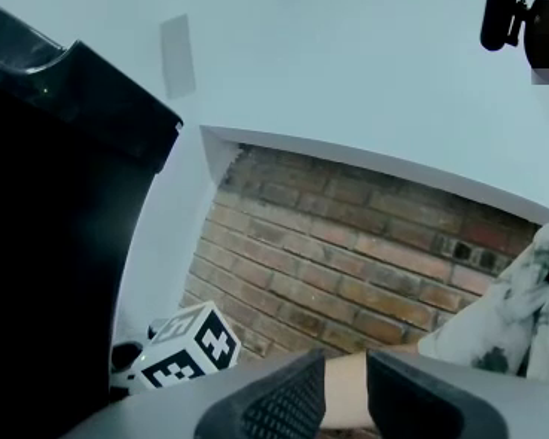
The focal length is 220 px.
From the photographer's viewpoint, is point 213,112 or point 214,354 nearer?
point 214,354

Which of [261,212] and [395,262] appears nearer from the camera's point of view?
[395,262]

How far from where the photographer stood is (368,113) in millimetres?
424

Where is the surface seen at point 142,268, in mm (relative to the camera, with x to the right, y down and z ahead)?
(-389, 133, 645)

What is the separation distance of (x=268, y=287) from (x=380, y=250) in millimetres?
303

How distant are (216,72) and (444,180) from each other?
0.69 m

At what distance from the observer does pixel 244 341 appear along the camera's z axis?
1.921 feet

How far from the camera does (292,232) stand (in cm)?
59.1

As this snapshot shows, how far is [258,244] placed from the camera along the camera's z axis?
0.63 m

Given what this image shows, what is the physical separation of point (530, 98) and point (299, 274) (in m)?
0.71

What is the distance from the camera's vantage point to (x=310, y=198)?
0.59 meters

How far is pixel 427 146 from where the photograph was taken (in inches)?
13.84

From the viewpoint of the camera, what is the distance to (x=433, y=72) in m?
0.38

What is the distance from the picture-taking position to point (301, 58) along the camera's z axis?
0.55 metres

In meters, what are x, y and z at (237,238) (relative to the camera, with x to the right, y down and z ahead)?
(-0.108, 0.055, 0.668)

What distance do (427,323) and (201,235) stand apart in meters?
0.68

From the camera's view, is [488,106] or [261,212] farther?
[261,212]

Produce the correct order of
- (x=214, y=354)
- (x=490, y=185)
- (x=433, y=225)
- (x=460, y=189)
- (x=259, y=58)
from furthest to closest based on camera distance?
(x=259, y=58), (x=433, y=225), (x=460, y=189), (x=490, y=185), (x=214, y=354)

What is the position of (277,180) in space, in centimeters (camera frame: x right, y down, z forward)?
(0.6, -11.1, 65.4)

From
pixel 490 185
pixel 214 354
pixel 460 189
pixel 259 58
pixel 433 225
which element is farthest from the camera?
pixel 259 58

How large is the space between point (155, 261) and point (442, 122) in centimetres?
81.2

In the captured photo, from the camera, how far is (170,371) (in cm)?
17.9

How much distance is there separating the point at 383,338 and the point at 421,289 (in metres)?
0.15
